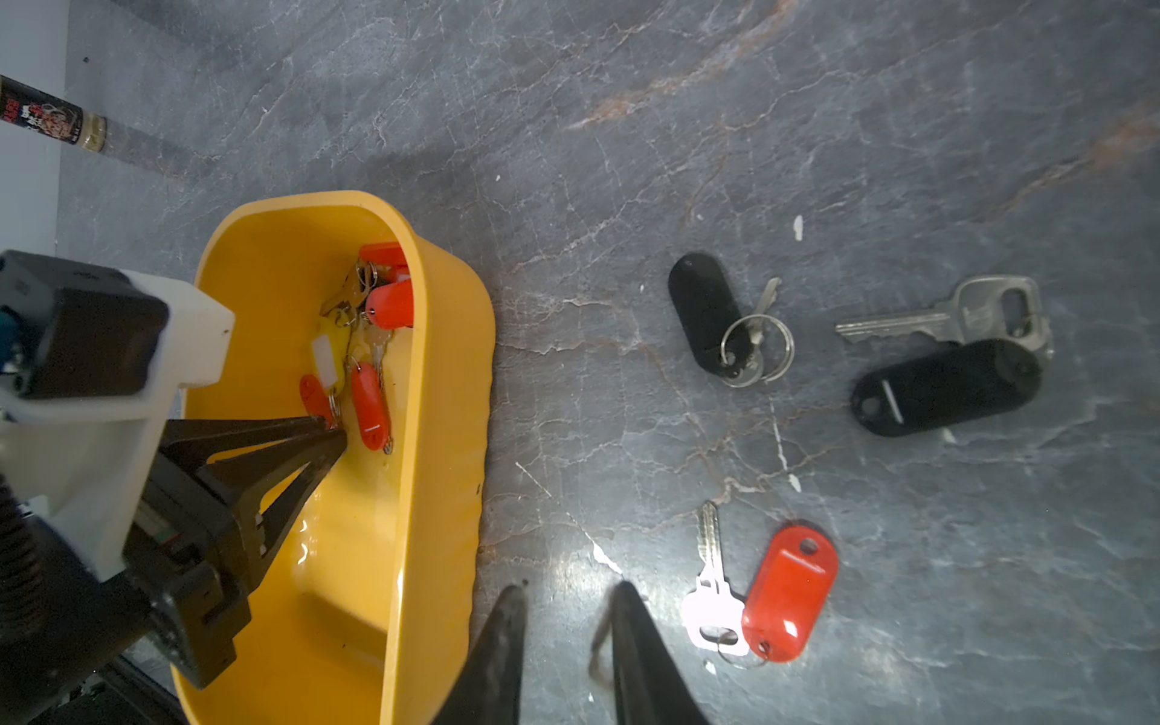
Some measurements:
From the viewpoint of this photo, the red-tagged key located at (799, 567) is 15 centimeters away.
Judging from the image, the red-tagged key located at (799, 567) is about 5 centimeters long.
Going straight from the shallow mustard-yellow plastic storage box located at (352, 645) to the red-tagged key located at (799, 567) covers 25 centimeters.
